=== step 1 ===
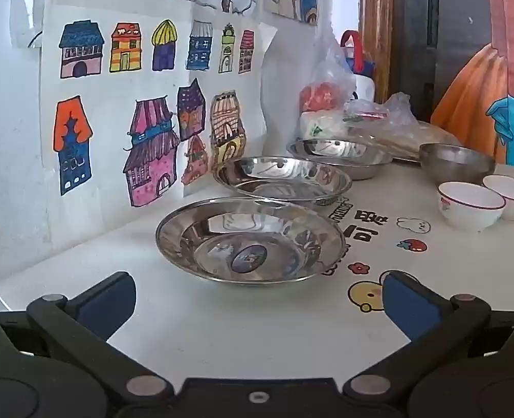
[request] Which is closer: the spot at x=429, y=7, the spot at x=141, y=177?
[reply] The spot at x=141, y=177
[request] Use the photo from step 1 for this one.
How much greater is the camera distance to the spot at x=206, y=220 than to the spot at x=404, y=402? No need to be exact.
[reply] About 12 in
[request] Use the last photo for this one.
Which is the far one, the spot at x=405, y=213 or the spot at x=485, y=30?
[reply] The spot at x=485, y=30
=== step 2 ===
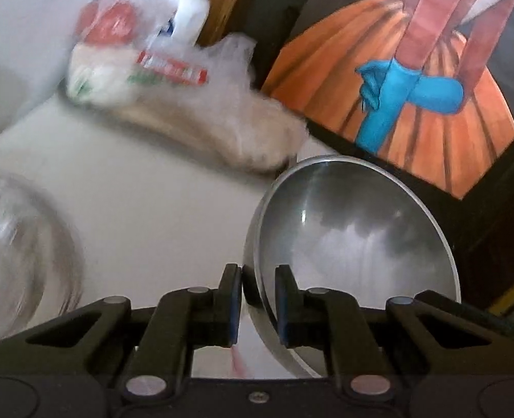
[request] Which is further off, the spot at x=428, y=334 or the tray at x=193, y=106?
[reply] The tray at x=193, y=106
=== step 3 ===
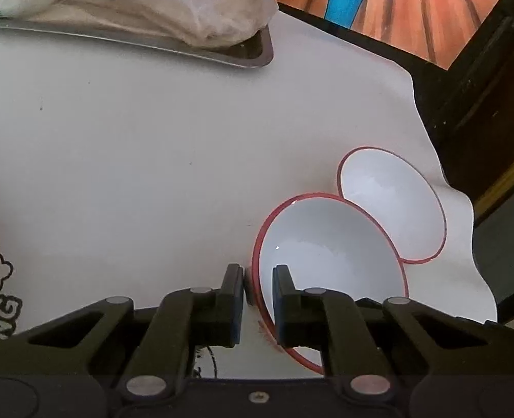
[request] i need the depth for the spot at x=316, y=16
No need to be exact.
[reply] About 28 in
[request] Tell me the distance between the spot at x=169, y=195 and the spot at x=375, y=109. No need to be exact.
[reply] About 10 in
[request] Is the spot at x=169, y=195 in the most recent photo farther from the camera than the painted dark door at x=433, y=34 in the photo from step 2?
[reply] No
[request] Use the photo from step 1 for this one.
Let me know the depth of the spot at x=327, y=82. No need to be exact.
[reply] About 28 in
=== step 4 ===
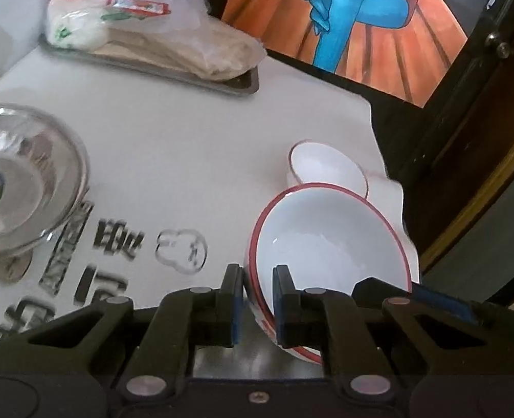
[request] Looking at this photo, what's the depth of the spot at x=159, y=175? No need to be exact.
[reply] About 13 in
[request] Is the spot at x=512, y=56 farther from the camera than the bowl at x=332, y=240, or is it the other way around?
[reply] The spot at x=512, y=56
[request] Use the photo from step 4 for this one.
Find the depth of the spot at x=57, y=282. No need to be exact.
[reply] About 9 in
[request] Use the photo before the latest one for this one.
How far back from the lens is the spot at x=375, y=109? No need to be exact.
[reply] About 15 in
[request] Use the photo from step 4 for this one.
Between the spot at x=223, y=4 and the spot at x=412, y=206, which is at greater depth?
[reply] The spot at x=412, y=206
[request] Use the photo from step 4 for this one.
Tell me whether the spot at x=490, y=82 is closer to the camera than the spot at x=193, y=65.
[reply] No
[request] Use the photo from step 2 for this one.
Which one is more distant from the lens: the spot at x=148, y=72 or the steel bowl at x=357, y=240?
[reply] The spot at x=148, y=72
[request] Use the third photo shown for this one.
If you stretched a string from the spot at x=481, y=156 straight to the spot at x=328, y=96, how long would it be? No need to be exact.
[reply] About 28 in
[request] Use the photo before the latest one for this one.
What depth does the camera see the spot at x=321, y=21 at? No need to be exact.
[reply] About 28 in
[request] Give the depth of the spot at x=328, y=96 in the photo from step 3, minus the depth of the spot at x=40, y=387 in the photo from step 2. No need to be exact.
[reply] 12 in
